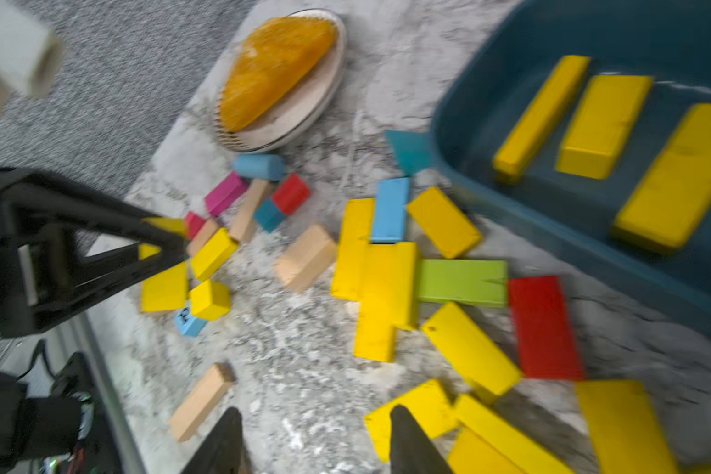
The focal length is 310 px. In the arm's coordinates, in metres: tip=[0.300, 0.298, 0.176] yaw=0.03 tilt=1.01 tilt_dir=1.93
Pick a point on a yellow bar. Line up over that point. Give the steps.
Yellow bar: pixel (548, 107)
Spot straight below the gripper: (421, 422)
Error right in the picture ≈ 0.127 m
Error up in the picture ≈ 0.193 m
Picture right, in the arm's axes = (cos(yaw), sin(yaw)) = (cos(0.03), sin(0.03)) = (1.000, 0.030)
Picture up, in the arm's axes = (-sin(yaw), cos(yaw)) = (-0.030, 1.000)
Move = error right × picture right + error up × picture up = 0.127 × (1.000, 0.030) + 0.193 × (-0.030, 1.000) = (0.121, 0.197) m
New position = tip + move = (0.300, 0.298) + (0.121, 0.197) = (0.421, 0.495) m
Distance to move = √(0.121² + 0.197²) = 0.231 m
Lined up to begin with (within 0.02 m)? 0.231 ≥ 0.02, so no
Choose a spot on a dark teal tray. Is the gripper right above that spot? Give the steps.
Dark teal tray: pixel (557, 26)
Spot straight below the gripper: (421, 422)
Error right in the picture ≈ 0.147 m
Error up in the picture ≈ 0.250 m
Picture right, in the arm's axes = (cos(yaw), sin(yaw)) = (cos(0.03), sin(0.03)) = (1.000, 0.030)
Picture up, in the arm's axes = (-sin(yaw), cos(yaw)) = (-0.030, 1.000)
Move = error right × picture right + error up × picture up = 0.147 × (1.000, 0.030) + 0.250 × (-0.030, 1.000) = (0.139, 0.254) m
New position = tip + move = (0.300, 0.298) + (0.139, 0.254) = (0.439, 0.552) m
Distance to move = √(0.139² + 0.254²) = 0.290 m
Lined up (within 0.02 m)? 0.290 ≥ 0.02, so no
